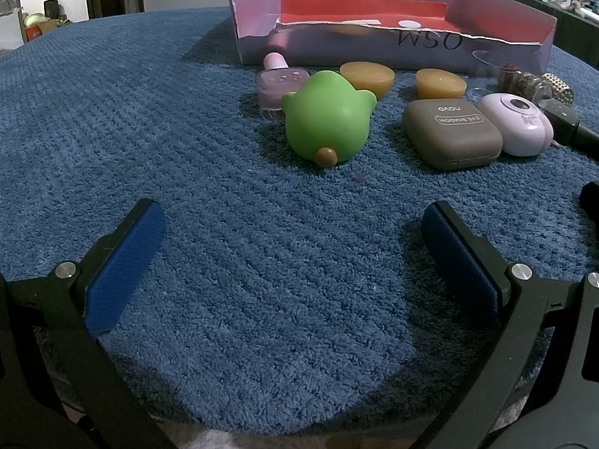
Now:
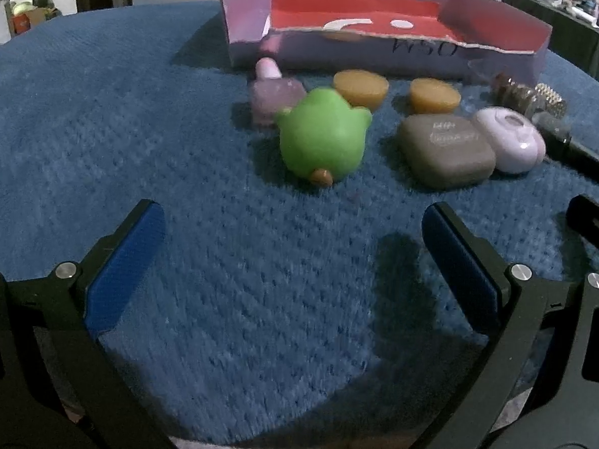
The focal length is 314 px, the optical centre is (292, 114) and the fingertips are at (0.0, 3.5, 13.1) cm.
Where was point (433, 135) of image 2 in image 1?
[438, 117]
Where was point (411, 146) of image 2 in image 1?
[416, 129]
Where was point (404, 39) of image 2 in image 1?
[409, 31]
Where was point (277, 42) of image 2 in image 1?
[285, 36]
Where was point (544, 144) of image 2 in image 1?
[551, 127]
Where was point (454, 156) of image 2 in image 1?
[460, 137]
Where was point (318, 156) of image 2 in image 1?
[322, 134]
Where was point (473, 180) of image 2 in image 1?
[480, 161]
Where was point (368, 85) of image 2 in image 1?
[373, 74]
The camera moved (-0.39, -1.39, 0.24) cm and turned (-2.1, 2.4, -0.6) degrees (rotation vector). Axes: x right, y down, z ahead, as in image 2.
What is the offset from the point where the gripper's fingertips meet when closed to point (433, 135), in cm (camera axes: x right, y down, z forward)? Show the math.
Match in image 1: (438, 117)
Lens distortion: small
With the camera's turn undone = (438, 117) rotated by (2.1, -2.4, 0.6) degrees = (422, 107)
Shift in y = 107 - 135 = -28 px
Pixels from centre = 107 - 114 = -7 px
Depth = (focal length * move down - pixels from centre * move ahead) / shift = (314 * (-1.39) - (-7) * 0.24) / (-28) = (-436.46 - (-1.68)) / (-28) = -434.78 / (-28) = 15.5 cm
Right of the camera ≈ 7.5 cm
Down from the camera ≈ 1.1 cm
Offset = (right, down, depth) - fingertips = (7.5, 1.1, 15.5) - (0.0, 3.5, 13.1) = (7.5, -2.4, 2.4) cm
Would the fingertips close on that exact spot? no
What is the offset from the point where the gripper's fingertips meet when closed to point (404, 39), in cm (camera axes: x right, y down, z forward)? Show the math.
Match in image 1: (409, 31)
Lens distortion: too large to triangulate
Depth ≈ 22.4 cm
Right of the camera ≈ 8.5 cm
Down from the camera ≈ -5.7 cm
Offset = (right, down, depth) - fingertips = (8.5, -5.7, 22.4) - (0.0, 3.5, 13.1) = (8.5, -9.2, 9.3) cm
Would the fingertips close on that exact spot? no
